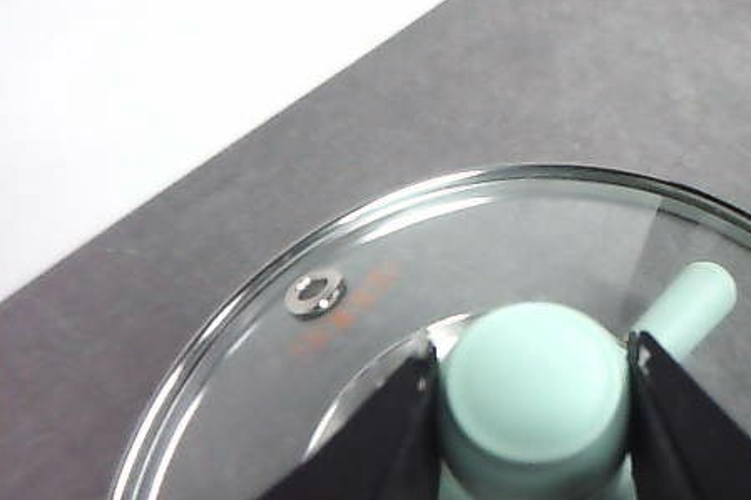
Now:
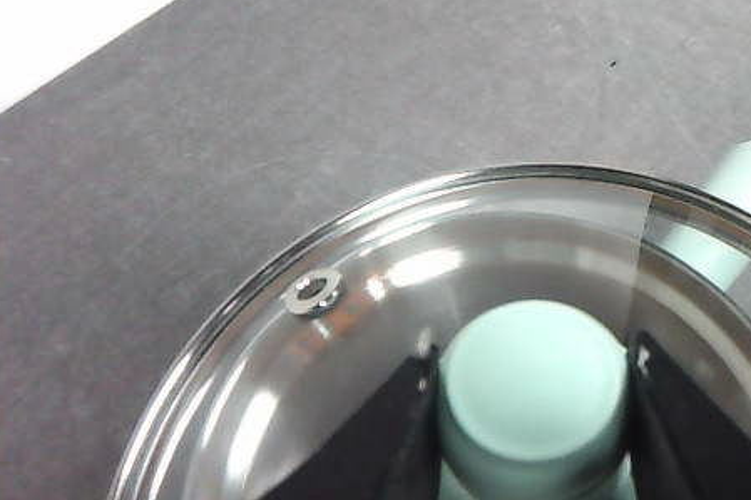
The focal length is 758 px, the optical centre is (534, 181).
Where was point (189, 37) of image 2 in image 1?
[279, 151]
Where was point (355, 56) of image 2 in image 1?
[409, 168]
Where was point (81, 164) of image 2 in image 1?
[193, 255]
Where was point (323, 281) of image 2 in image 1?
moved
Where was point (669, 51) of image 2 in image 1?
[668, 166]
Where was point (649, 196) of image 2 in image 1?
moved
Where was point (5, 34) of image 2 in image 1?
[140, 152]
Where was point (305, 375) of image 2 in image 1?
moved
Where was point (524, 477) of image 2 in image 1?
moved
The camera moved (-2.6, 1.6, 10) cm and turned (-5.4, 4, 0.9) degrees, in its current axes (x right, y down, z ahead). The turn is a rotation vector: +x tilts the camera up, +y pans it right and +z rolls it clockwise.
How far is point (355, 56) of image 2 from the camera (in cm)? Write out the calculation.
In image 1: (409, 168)
Lens distortion: small
Without the rotation = (409, 168) rotated by (5.4, -4, -0.9) degrees = (352, 98)
Disparity in y = 98 - 56 = 42 px
Pixels from centre = 98 - 181 = -83 px
Depth = (focal length * move down - pixels from centre * move ahead) / disparity = (758 * 1.6 - (-83) * 10) / 42 = (1212.8 - (-830)) / 42 = 2042.8 / 42 = 48.6 cm
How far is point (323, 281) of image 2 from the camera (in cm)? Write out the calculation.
In image 1: it moved, so can't triangulate
Depth: about 17.6 cm
